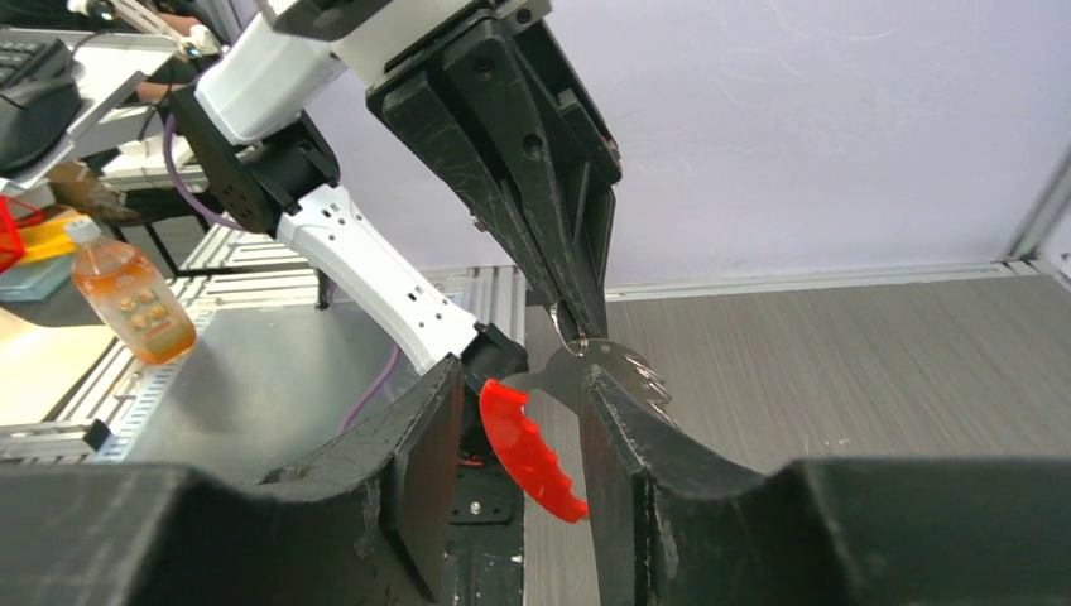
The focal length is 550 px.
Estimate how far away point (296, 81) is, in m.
0.368
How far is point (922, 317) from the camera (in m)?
0.680
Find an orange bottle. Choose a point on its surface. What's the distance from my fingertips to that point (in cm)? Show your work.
Where the fingertips would meet: pixel (517, 376), depth: about 14.9 cm
Orange bottle: pixel (116, 277), depth: about 64.1 cm
Ahead = object depth - fingertip depth = 64.1 - 14.9 = 49.2 cm
Right of the fingertips: about -48.6 cm
Down from the fingertips: about -5.7 cm
Total distance = sqrt(ahead^2 + right^2 + down^2) = sqrt(49.2^2 + (-48.6)^2 + (-5.7)^2) = 69.4 cm
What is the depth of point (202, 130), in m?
0.424
